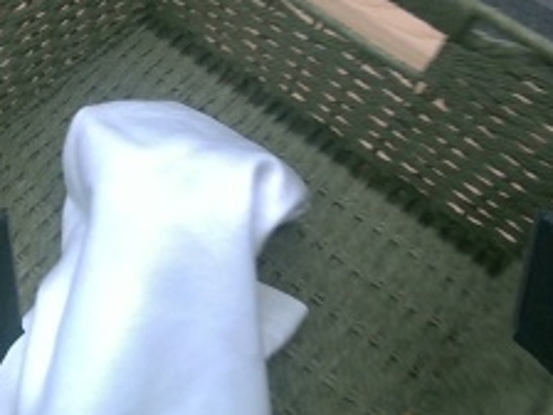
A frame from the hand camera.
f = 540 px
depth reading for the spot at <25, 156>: 27.0cm
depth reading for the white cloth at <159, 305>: 18.2cm
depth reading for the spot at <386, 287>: 27.1cm
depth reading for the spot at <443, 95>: 24.3cm
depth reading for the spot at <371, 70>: 26.0cm
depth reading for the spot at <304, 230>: 27.8cm
